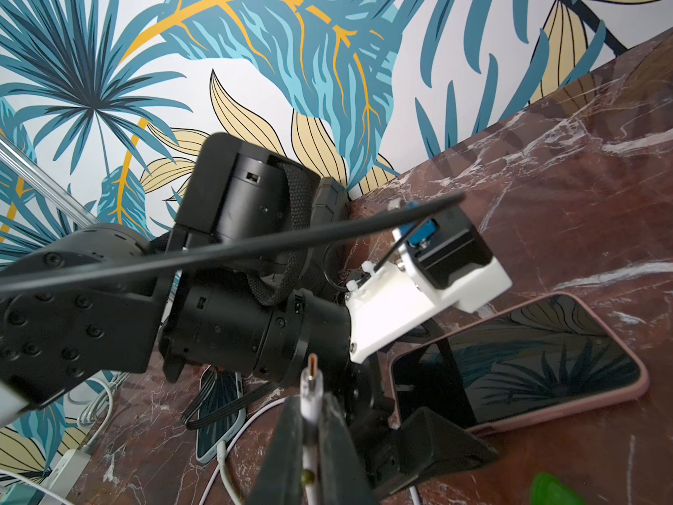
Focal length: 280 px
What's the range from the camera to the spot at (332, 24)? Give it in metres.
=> 0.446
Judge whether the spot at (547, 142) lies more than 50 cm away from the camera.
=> No
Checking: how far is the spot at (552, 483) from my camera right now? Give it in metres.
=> 0.161
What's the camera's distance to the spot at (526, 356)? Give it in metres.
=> 0.215
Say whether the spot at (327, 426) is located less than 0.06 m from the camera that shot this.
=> No
